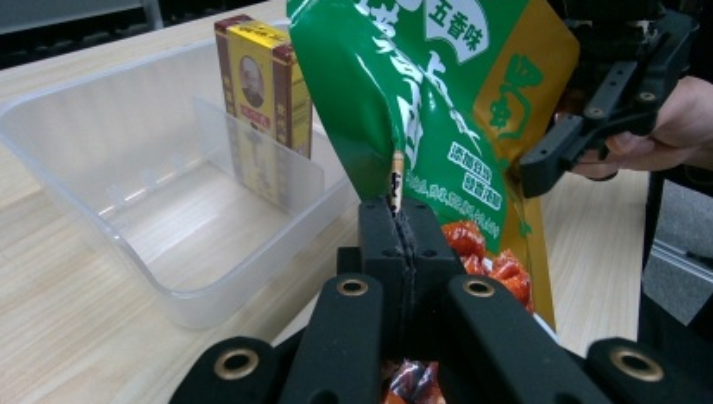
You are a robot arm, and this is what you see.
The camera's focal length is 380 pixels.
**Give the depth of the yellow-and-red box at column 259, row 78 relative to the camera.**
Around 0.223 m.

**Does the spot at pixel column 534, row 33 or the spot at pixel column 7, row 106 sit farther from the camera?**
The spot at pixel column 7, row 106.

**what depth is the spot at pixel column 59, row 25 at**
Around 1.617 m.

